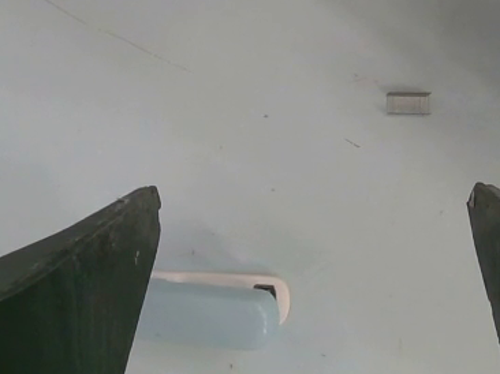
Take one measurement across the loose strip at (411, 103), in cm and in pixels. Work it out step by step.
True span ≈ 2.6 cm
Opposite edges: (385, 103), (429, 103)
Apparent span = 429 − 385 = 44 px
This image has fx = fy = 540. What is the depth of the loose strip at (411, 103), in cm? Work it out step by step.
Depth = focal length × true span / apparent span = 540 × 2.6 / 44 = 31.9 cm
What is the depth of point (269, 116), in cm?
32.9
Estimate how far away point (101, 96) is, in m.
0.34
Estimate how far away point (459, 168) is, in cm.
32.0
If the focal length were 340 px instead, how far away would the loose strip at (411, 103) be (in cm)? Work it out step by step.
Depth = focal length × true span / apparent span = 340 × 2.6 / 44 = 20.1 cm
